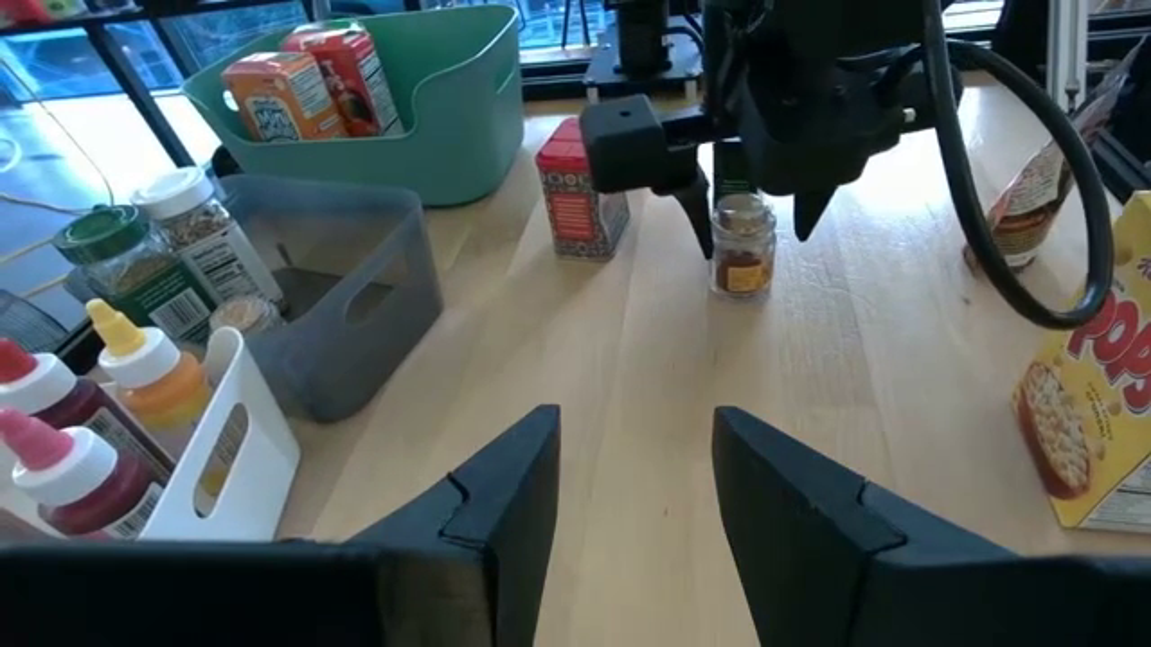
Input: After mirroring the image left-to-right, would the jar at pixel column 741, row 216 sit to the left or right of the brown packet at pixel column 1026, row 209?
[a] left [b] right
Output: [b] right
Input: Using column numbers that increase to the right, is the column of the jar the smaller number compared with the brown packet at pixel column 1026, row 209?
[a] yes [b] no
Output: [a] yes
